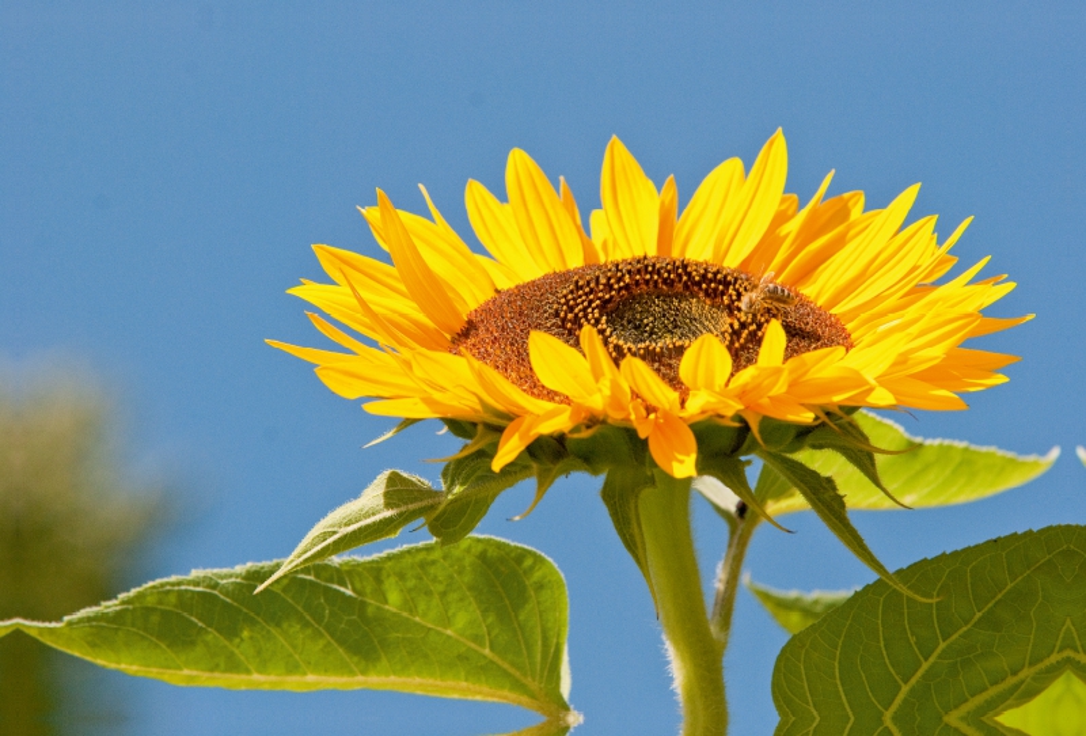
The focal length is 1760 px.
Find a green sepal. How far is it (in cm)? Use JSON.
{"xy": [363, 520], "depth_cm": 42.3}
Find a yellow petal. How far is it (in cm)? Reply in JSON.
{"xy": [418, 272], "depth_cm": 50.1}
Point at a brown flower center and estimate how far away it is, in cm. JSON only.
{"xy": [642, 317], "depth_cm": 50.9}
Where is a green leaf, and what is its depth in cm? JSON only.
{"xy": [919, 471], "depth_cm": 53.3}
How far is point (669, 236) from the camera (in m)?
0.561
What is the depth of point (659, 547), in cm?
44.5
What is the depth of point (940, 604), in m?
0.422
